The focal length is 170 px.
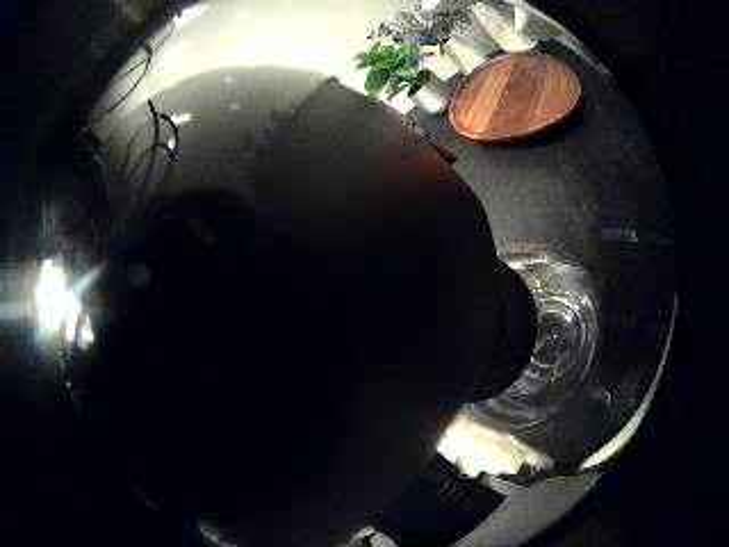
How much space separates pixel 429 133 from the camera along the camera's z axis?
35.0 centimetres

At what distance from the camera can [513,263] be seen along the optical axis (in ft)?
0.504

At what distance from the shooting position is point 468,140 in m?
0.235

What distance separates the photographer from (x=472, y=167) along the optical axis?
0.733 ft
